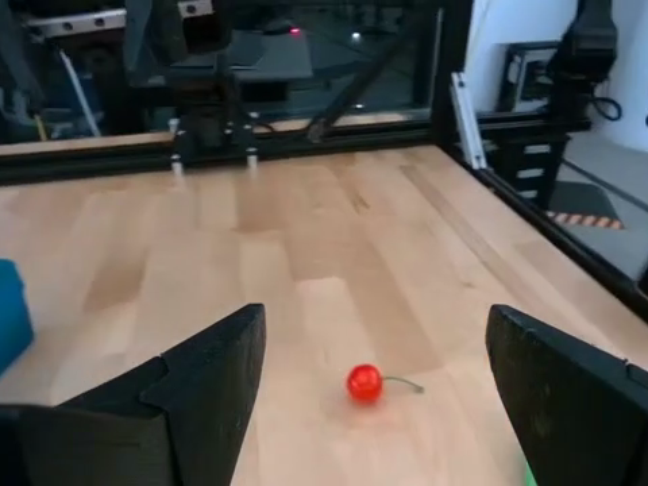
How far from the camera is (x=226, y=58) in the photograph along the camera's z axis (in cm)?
61.3

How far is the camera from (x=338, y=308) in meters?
0.384

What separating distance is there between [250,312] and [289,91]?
0.876 m

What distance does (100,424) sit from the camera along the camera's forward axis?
0.045 metres

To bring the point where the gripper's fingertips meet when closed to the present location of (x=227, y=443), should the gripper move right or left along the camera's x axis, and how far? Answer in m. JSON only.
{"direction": "left", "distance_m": 0.031}

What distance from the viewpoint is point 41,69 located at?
10.83 inches

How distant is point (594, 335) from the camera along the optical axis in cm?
34.8

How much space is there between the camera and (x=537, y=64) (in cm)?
325.3

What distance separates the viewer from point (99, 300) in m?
0.398

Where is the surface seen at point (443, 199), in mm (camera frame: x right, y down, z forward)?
(152, -56, 554)

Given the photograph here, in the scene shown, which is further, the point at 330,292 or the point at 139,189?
the point at 139,189

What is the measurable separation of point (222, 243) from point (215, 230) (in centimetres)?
3.0

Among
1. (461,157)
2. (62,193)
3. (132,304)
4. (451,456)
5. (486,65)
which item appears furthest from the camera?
(486,65)

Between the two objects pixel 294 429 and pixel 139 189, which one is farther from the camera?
pixel 139 189

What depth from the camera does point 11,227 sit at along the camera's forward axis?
1.682 ft

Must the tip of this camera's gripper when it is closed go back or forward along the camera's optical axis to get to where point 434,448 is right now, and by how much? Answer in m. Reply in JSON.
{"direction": "forward", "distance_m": 0.160}

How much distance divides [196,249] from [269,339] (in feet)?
0.530

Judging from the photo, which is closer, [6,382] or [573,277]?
[6,382]

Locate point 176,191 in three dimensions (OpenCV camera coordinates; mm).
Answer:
(-196, -69, 585)

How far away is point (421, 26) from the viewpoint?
628mm

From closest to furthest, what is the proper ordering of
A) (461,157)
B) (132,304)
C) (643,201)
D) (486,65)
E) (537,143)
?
(132,304)
(461,157)
(537,143)
(643,201)
(486,65)

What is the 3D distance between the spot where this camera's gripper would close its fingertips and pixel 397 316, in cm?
27.1

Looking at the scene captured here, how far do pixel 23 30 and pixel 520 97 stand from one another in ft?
12.042

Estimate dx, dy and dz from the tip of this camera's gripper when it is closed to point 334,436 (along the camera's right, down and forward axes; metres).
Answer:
(-0.007, 0.104, 0.169)

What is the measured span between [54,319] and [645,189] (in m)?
2.937

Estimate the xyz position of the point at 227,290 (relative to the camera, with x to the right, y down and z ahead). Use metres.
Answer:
(-0.089, 0.045, 0.408)

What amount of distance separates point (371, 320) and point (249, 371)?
28.6cm
